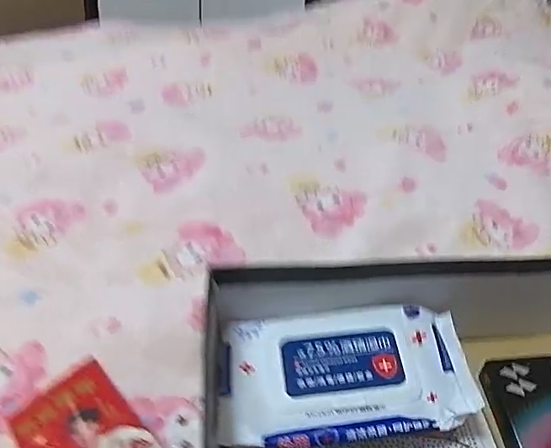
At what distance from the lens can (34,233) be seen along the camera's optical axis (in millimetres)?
530

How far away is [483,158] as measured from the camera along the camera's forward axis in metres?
0.650

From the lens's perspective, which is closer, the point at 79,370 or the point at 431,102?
the point at 79,370

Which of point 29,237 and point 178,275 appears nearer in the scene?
point 178,275

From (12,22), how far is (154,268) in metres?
1.885

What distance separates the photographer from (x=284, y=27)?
1.005 metres

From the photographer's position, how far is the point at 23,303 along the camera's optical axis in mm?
445

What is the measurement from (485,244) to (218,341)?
0.317m

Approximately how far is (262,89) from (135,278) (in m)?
0.463

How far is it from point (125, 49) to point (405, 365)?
0.848 m

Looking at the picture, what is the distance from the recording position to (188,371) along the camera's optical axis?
0.380 meters

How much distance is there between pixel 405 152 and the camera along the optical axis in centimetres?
65.3

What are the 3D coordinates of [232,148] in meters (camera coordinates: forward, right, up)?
(0.656, -0.056, 0.097)

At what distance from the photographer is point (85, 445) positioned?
314 millimetres

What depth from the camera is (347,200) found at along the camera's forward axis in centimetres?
56.4

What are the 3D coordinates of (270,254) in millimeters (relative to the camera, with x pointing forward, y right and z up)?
(493, -5, -29)

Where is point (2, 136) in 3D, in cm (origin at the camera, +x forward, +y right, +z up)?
(72.8, -42.9, 15.6)

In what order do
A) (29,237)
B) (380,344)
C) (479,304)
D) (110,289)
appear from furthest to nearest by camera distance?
(29,237)
(110,289)
(479,304)
(380,344)

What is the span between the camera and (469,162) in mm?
646

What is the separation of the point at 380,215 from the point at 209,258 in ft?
0.608

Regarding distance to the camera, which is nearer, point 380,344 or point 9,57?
point 380,344

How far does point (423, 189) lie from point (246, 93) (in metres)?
0.365

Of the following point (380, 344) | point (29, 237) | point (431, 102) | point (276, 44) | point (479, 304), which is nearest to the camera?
point (380, 344)
